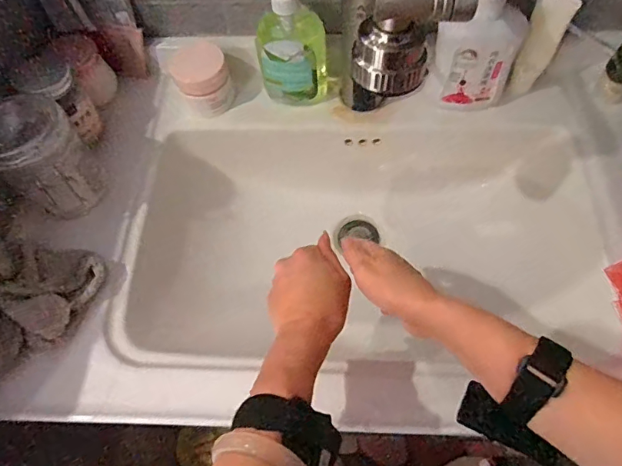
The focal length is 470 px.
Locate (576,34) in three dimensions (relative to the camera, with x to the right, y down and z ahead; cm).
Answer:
(34.4, -25.7, 59.9)

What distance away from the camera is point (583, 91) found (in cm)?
61.7

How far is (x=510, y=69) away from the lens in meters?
0.586

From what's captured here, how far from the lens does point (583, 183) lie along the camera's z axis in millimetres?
563

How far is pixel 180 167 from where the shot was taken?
0.639 metres

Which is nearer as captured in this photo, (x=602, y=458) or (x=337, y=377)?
(x=602, y=458)

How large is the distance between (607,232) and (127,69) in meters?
0.636

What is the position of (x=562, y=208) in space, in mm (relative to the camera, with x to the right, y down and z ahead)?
(314, -30, 581)

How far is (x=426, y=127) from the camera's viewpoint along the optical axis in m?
0.636

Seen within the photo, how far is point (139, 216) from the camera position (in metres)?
0.569

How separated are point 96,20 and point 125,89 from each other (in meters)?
0.090

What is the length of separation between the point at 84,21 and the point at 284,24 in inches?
10.01

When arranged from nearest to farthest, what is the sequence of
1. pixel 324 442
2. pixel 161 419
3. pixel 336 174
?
pixel 324 442 → pixel 161 419 → pixel 336 174

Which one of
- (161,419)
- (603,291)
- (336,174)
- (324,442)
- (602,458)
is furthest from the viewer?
(336,174)

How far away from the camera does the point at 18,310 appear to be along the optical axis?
44.8cm

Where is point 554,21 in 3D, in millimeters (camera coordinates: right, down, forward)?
(281, -244, 532)

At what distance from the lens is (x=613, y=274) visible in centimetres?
47.8

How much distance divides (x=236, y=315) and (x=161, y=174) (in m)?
0.216

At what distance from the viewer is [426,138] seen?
0.644 meters

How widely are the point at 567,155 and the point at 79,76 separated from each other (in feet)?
2.027

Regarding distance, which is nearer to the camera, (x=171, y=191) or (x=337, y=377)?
(x=337, y=377)

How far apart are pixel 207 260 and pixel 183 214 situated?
71mm

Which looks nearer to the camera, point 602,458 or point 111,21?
point 602,458
